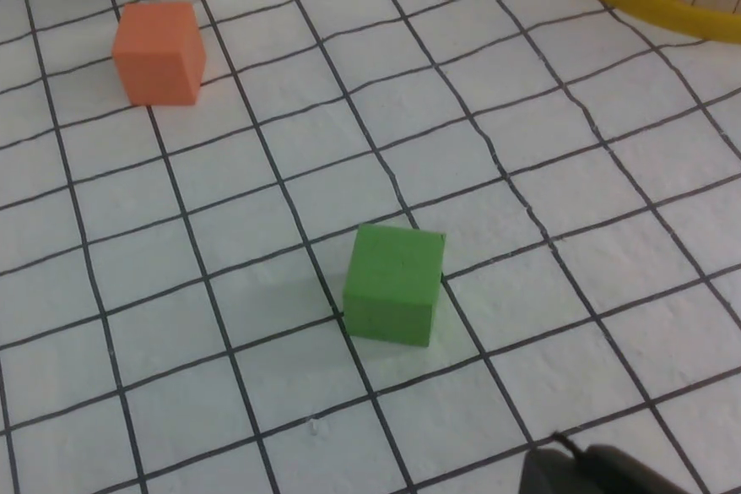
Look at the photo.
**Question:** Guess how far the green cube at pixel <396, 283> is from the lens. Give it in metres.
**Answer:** about 0.284 metres

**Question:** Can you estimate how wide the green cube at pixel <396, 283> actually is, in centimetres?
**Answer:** about 3.5 centimetres

